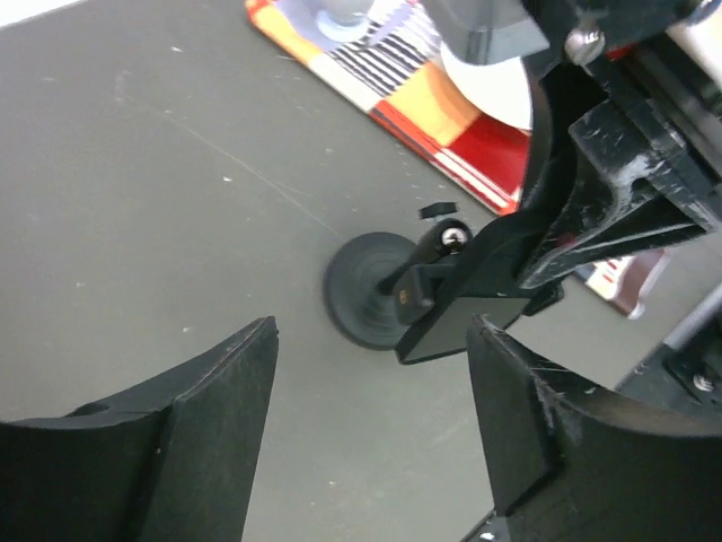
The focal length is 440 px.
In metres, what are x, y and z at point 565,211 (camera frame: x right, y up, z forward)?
(0.073, 0.022, 0.161)

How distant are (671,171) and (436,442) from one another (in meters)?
0.330

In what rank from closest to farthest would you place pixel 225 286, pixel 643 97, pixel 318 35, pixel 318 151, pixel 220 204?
pixel 643 97 → pixel 225 286 → pixel 220 204 → pixel 318 151 → pixel 318 35

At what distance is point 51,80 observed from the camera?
475 millimetres

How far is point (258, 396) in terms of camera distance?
0.419 feet

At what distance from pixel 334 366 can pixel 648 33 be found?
14.04 inches

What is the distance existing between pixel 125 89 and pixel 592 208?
513mm

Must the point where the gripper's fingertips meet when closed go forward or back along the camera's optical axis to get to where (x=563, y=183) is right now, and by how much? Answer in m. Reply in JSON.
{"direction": "forward", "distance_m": 0.023}

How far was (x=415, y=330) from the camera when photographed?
0.253m

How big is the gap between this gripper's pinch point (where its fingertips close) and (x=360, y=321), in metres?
0.255

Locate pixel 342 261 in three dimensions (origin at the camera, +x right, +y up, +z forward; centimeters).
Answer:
(-2.3, 1.0, 42.3)

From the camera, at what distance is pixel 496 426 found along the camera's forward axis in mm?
111

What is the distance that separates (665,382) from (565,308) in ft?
0.388

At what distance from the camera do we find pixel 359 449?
1.246 ft

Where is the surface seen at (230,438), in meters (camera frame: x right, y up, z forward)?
(-0.032, -0.039, 0.103)

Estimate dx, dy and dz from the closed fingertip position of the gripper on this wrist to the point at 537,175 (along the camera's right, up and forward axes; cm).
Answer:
(6.6, 5.7, 2.2)

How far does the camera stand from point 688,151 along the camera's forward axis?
10.7 centimetres

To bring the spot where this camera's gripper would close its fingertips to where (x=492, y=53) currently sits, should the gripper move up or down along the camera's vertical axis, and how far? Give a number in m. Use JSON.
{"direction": "up", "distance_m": 0.061}

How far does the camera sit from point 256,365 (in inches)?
4.91

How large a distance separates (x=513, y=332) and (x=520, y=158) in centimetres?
20.6

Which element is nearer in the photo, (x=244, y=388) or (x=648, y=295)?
(x=244, y=388)

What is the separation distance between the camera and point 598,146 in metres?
0.112

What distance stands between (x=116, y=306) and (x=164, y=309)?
0.042 meters

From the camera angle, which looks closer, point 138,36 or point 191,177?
point 191,177

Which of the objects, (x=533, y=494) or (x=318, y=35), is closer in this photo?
(x=533, y=494)

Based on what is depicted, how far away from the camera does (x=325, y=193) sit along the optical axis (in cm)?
46.5

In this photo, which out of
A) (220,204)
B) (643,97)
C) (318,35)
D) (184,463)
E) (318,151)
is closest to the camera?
(184,463)
